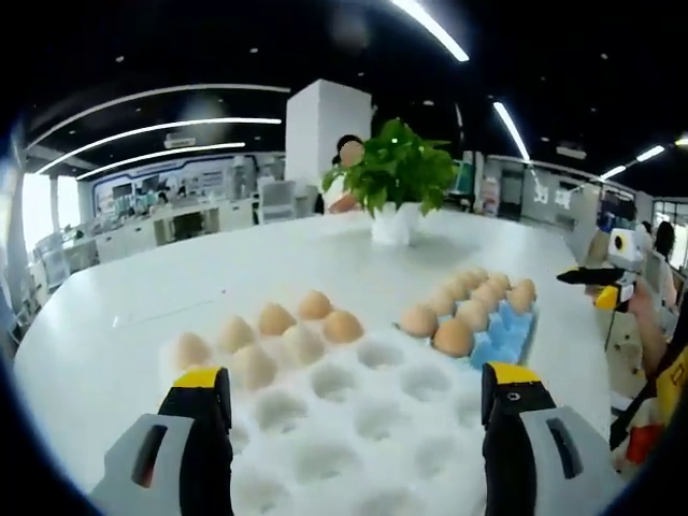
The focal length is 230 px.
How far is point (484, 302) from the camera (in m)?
0.247
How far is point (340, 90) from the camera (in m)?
2.787
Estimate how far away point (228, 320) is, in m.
0.205
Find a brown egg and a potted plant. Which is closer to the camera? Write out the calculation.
Brown egg: pixel (342, 328), depth ≈ 22.0 cm
Potted plant: pixel (400, 182), depth ≈ 51.2 cm
Comparison: 22.0 < 51.2
Closer to the camera: brown egg
